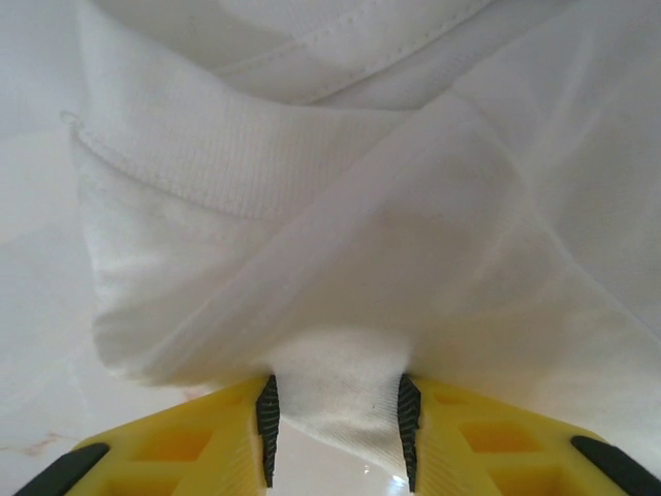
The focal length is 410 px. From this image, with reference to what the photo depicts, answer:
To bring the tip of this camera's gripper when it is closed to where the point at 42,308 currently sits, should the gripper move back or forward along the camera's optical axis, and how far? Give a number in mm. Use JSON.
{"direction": "forward", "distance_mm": 27}

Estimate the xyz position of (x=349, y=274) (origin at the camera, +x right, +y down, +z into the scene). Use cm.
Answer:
(0.4, 0.6, 8.6)

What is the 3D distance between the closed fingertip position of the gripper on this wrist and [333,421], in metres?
0.014

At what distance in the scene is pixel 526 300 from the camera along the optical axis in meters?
0.084

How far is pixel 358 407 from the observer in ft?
0.328

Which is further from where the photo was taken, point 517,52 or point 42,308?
point 42,308

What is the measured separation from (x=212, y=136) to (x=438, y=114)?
0.044 m

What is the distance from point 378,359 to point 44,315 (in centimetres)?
10.1

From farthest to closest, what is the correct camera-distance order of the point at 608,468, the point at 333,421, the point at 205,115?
the point at 333,421
the point at 205,115
the point at 608,468

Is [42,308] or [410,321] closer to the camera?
[410,321]

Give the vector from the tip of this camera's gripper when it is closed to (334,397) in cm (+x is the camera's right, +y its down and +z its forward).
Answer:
(-0.1, 0.2, 0.6)

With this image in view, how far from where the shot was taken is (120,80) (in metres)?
0.079

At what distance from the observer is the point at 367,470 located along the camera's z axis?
0.112 meters

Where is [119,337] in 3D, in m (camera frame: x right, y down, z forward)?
(-0.055, 0.023, 0.105)

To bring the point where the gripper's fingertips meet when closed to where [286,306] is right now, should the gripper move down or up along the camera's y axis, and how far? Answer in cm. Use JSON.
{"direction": "up", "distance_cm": 2.2}

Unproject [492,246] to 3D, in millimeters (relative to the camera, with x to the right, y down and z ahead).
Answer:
(32, 0, 80)

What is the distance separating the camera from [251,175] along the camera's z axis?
8.2 cm

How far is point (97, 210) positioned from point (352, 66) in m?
0.064

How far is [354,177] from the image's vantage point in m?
0.079

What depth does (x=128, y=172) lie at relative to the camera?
8.5 centimetres

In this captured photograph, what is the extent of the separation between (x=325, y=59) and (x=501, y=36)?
0.029m

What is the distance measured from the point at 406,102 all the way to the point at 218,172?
39 millimetres

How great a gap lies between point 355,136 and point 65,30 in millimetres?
63

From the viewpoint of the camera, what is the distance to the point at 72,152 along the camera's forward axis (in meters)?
0.090

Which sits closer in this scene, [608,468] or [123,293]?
[608,468]

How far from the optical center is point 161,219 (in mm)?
87

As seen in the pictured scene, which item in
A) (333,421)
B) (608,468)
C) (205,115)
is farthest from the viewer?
(333,421)
